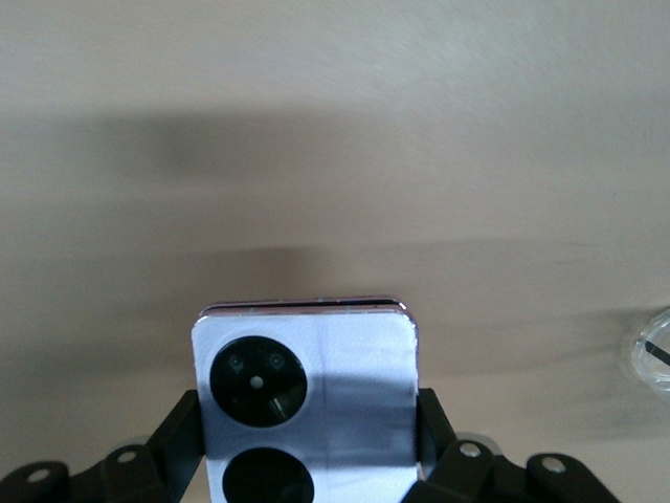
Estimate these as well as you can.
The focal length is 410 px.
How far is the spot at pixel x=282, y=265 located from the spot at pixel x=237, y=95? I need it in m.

0.090 meters.

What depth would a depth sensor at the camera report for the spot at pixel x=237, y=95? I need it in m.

0.194 meters.

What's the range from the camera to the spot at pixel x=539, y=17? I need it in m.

0.187 meters.

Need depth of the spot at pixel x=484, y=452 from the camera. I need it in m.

0.106 meters.

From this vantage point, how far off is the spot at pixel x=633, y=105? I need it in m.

0.203 meters.

